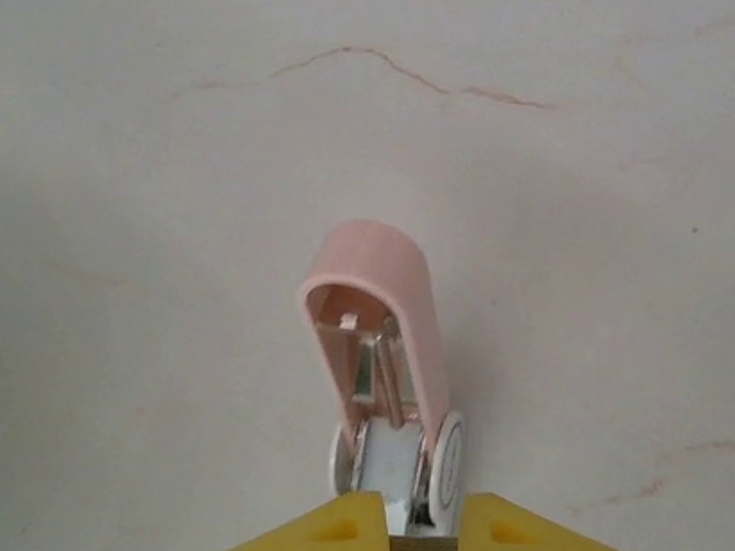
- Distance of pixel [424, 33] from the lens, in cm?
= 22.1
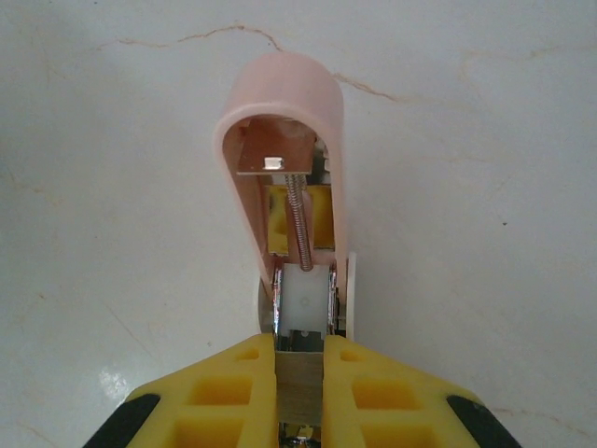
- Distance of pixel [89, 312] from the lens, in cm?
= 13.2
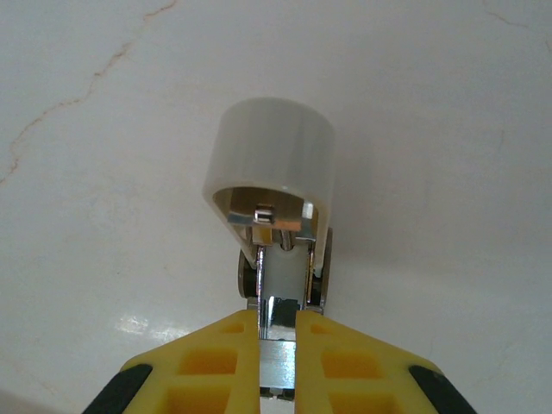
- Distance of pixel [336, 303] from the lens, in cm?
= 12.4
